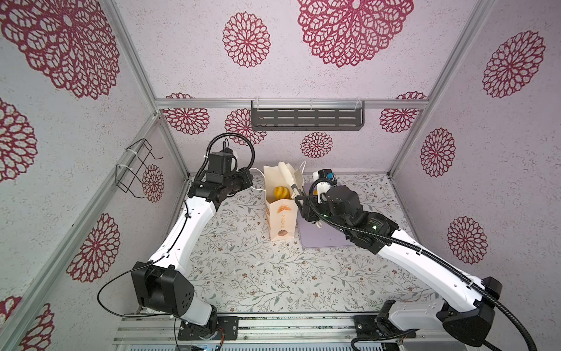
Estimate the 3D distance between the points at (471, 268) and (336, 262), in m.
0.46
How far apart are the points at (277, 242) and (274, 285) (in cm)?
18.3
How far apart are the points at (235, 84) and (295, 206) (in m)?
0.56
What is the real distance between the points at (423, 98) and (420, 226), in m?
0.59
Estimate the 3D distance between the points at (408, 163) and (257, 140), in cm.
80.4
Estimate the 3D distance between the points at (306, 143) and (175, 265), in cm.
89.7
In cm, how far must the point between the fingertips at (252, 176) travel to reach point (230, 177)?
15.3
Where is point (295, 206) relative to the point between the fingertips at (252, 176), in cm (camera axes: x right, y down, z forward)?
16.0, 10.8, -0.1
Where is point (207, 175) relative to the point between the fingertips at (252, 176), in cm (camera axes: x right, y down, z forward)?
-9.7, 1.4, -20.8
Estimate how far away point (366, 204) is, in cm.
110.7
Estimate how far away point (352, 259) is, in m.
0.92
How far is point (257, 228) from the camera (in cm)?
101.7
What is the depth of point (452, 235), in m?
0.86
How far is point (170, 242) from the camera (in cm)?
45.7
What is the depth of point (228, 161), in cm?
60.9
